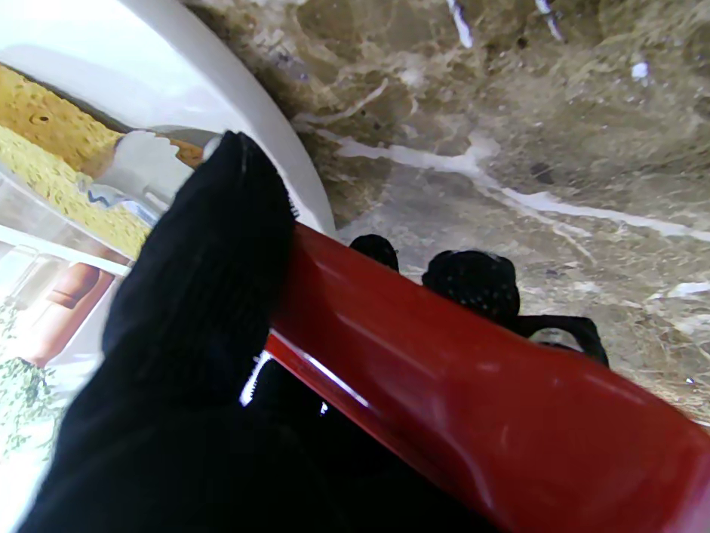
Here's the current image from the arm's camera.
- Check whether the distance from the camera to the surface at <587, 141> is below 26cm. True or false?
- true
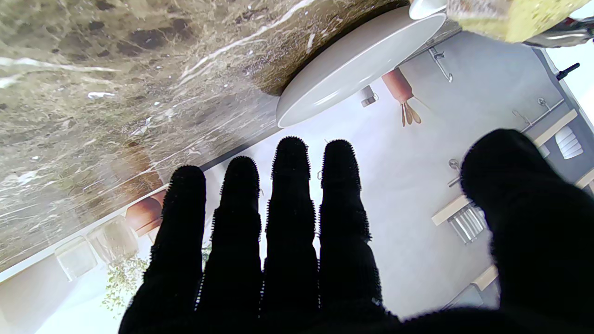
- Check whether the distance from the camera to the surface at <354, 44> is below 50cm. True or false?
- true
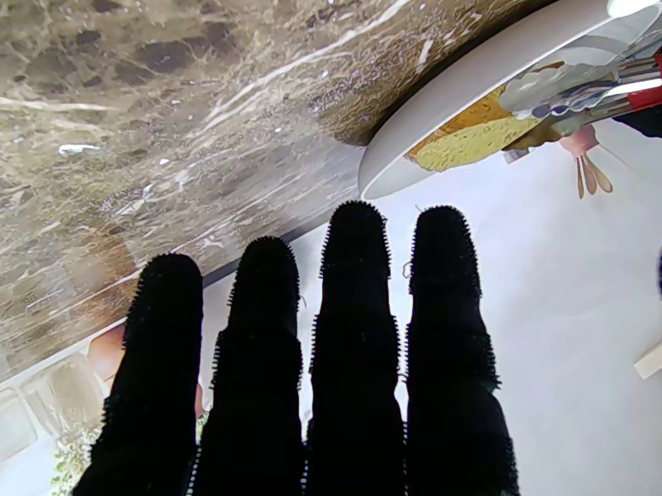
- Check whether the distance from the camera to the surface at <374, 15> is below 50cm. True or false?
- true
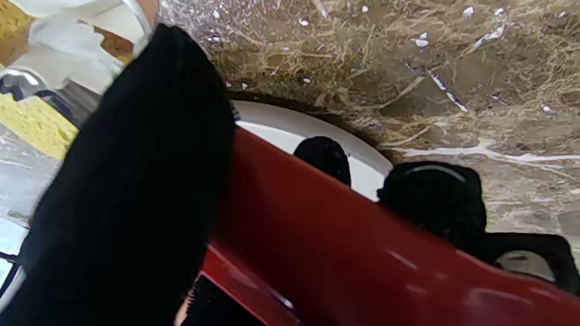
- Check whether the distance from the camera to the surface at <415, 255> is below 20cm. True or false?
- true
